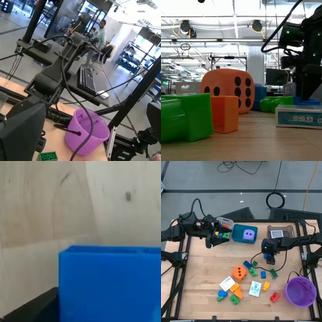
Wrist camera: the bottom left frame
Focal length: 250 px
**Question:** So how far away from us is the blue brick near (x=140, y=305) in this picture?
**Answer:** 3.5 inches

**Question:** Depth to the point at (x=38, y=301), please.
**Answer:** 3.5 inches

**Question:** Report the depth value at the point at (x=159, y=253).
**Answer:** 3.5 inches

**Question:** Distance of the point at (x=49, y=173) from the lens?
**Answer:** 5.0 inches

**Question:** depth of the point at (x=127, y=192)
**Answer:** 4.8 inches

